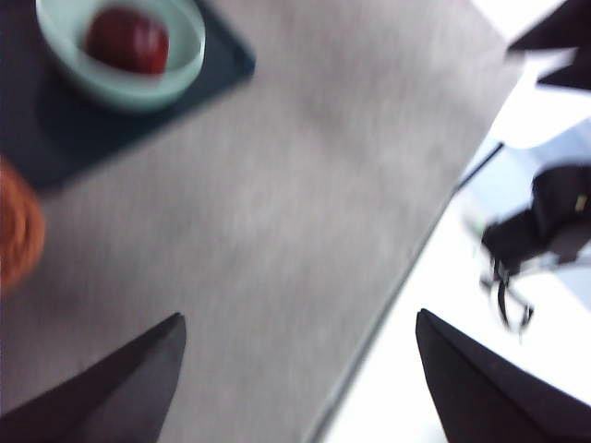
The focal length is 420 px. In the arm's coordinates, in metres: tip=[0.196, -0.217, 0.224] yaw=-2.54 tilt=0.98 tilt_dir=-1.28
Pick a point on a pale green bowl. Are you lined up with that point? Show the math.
Pale green bowl: at (65, 20)
Where the gripper would land if lowered vertically: (175, 415)
Offset right in the image ~ -0.139 m
Offset up in the image ~ 0.273 m
Image right, in the arm's axes = (cos(yaw), sin(yaw)) = (cos(-2.54), sin(-2.54)) = (-0.824, -0.566)
Image up, in the arm's axes = (-sin(yaw), cos(yaw)) = (0.566, -0.824)
Move = offset right * image right + offset up * image up = -0.139 * (-0.824, -0.566) + 0.273 * (0.566, -0.824) = (0.269, -0.146) m
New position = tip + move = (0.196, -0.217) + (0.269, -0.146) = (0.465, -0.363) m
Distance to move = sqrt(0.269**2 + (-0.146)**2) = 0.306 m
Lined up (within 0.02 m)? 0.306 >= 0.02, so no
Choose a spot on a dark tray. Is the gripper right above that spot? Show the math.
Dark tray: at (56, 134)
Where the gripper would land if lowered vertically: (175, 415)
Offset right in the image ~ -0.122 m
Offset up in the image ~ 0.188 m
Image right, in the arm's axes = (cos(yaw), sin(yaw)) = (cos(-2.54), sin(-2.54)) = (-0.824, -0.566)
Image up, in the arm's axes = (-sin(yaw), cos(yaw)) = (0.566, -0.824)
Move = offset right * image right + offset up * image up = -0.122 * (-0.824, -0.566) + 0.188 * (0.566, -0.824) = (0.207, -0.086) m
New position = tip + move = (0.196, -0.217) + (0.207, -0.086) = (0.403, -0.303) m
Distance to move = sqrt(0.207**2 + (-0.086)**2) = 0.224 m
Lined up (within 0.02 m)? 0.224 >= 0.02, so no
